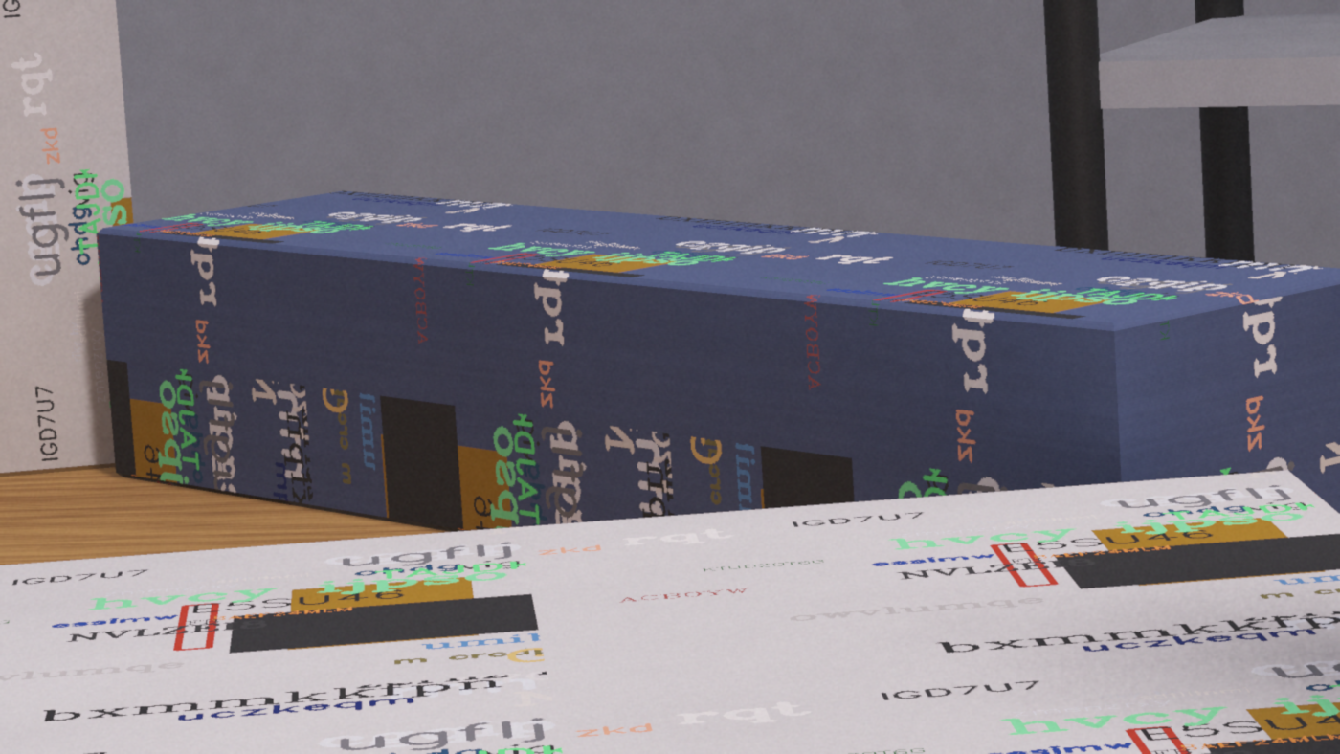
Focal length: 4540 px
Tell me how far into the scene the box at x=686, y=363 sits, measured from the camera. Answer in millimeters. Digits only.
586
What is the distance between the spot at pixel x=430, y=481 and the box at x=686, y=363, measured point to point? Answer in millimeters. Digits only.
60
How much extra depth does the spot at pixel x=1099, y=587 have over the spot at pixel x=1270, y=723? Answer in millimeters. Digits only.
62
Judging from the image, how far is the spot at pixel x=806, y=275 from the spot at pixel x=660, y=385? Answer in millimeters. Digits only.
24
